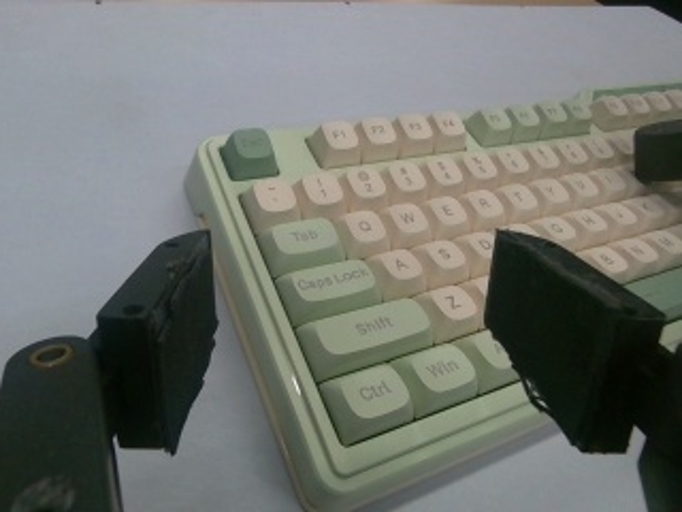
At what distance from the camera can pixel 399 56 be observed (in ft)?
1.128

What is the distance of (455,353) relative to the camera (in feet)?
0.467

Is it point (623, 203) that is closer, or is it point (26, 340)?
point (26, 340)

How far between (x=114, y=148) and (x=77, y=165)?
19mm

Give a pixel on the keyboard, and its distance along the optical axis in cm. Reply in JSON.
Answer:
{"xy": [365, 344], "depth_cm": 13.5}

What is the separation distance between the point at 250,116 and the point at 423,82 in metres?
0.134

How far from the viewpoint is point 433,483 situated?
143 millimetres

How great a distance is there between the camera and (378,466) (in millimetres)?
123

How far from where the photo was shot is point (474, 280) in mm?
167

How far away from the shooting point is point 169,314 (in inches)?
2.83

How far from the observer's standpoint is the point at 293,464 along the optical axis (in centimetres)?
13.1

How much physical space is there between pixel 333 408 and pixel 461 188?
0.111 m

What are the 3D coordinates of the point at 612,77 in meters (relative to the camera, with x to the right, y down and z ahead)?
(0.223, -0.147, 0.397)

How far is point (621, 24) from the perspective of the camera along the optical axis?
0.499 m

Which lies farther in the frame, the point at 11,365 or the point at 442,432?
the point at 442,432

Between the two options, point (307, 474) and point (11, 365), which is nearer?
point (11, 365)

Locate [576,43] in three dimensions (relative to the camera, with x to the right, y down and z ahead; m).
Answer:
(0.213, -0.193, 0.437)

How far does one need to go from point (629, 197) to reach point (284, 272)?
0.571 ft
